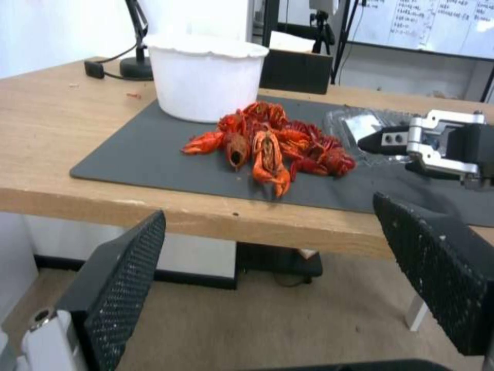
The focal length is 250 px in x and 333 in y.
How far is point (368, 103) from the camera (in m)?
0.66
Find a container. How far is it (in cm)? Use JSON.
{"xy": [206, 75], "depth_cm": 38.9}
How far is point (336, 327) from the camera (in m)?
1.09
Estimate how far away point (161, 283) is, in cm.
118.8
